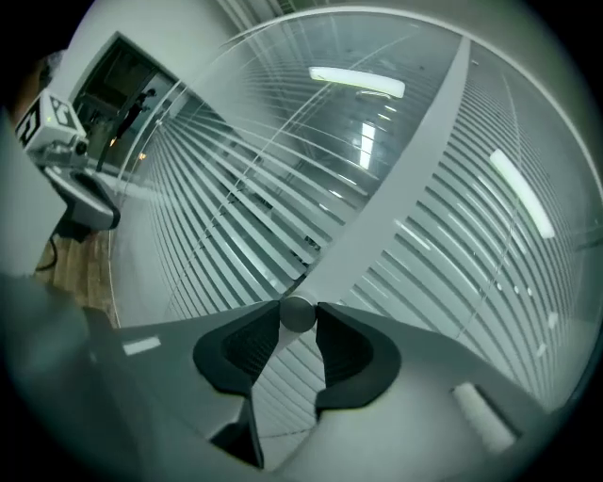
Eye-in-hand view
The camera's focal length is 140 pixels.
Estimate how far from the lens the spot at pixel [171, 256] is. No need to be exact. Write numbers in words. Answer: twenty-three centimetres
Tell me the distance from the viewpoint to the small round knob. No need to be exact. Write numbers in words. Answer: ten centimetres
